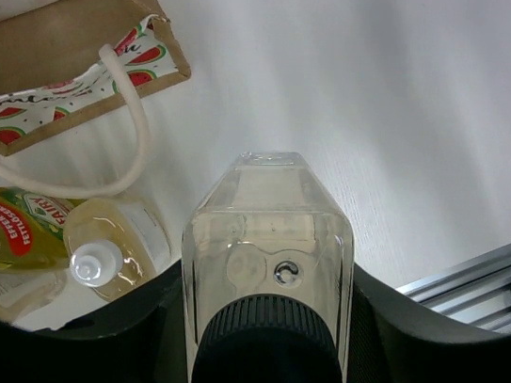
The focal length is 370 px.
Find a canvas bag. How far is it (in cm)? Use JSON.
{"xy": [27, 59], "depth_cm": 39.4}
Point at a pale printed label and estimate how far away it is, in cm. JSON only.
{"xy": [2, 288], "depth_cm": 30.4}
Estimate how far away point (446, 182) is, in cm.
46.8
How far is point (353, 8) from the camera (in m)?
0.440
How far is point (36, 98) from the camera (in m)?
0.298
